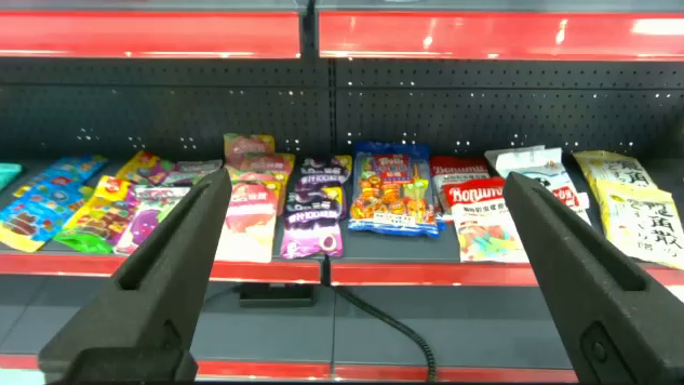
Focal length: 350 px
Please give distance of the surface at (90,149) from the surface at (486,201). 0.844 metres
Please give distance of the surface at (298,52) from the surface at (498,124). 0.548 metres
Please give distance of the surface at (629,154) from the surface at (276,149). 0.787 metres
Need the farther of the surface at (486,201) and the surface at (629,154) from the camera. The surface at (629,154)
